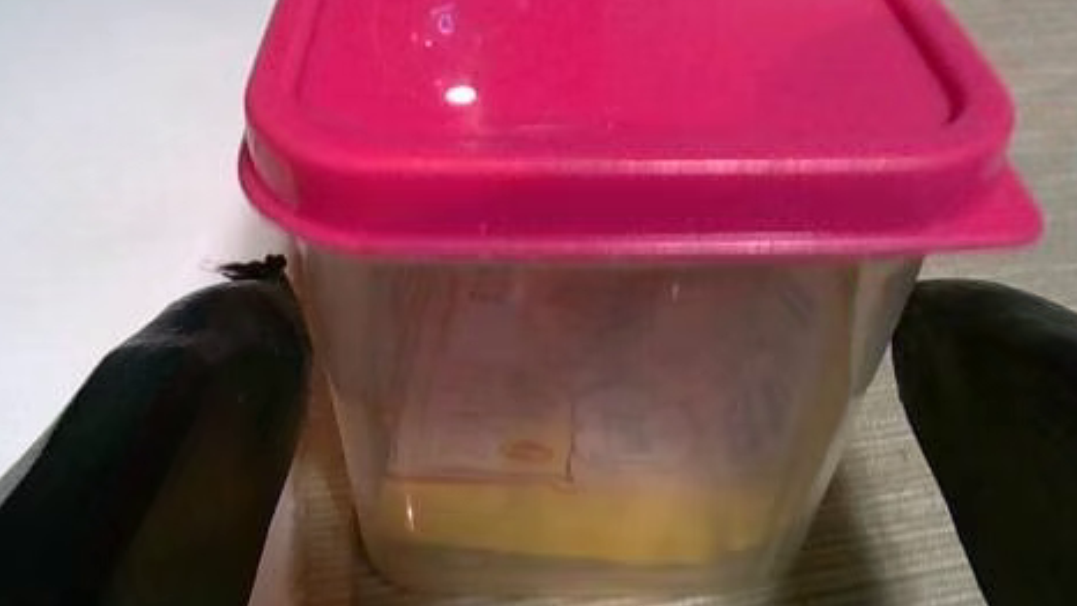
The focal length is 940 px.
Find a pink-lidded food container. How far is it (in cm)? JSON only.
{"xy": [620, 126], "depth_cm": 8.0}
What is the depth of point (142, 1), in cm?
24.6
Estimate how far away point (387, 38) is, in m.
0.091
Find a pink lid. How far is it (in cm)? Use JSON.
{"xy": [569, 33], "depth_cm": 9.3}
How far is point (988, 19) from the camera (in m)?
0.238
